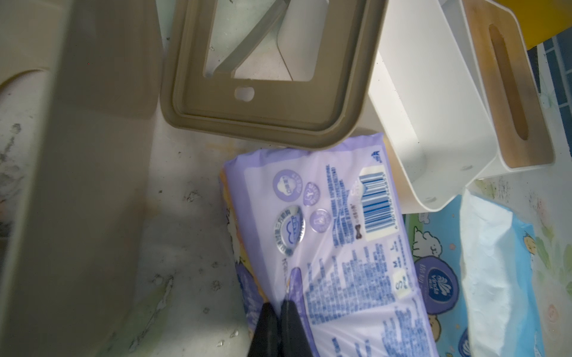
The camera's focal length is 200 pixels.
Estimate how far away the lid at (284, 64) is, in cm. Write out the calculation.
Real size ≈ 10.3 cm
Opposite edges: (170, 45), (368, 78)
Apparent size = √((368 - 170)² + (78 - 45)²) = 201 px
Depth = focal length × real size / apparent size = 200 × 10.3 / 201 = 10.2 cm
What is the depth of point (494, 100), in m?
0.18
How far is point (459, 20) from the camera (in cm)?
18.5
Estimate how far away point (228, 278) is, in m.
0.13
